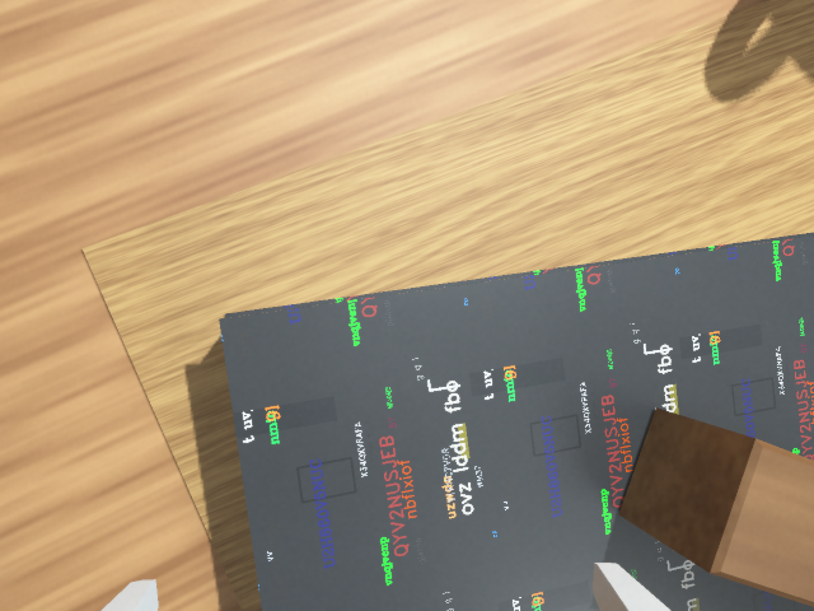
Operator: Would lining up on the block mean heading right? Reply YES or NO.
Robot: YES
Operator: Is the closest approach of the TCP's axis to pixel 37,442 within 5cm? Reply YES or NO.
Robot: NO
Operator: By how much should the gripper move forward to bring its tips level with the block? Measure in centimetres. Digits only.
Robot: 2.0
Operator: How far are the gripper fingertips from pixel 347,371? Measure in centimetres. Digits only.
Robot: 5.4
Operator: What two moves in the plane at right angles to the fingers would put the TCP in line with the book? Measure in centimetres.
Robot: 3.3 right, 0.7 up
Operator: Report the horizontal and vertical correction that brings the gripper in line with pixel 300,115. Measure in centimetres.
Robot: 2.0 left, 8.4 up
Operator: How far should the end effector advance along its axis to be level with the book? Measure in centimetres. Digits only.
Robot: 5.1
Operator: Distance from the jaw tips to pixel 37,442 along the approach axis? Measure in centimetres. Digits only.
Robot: 6.0
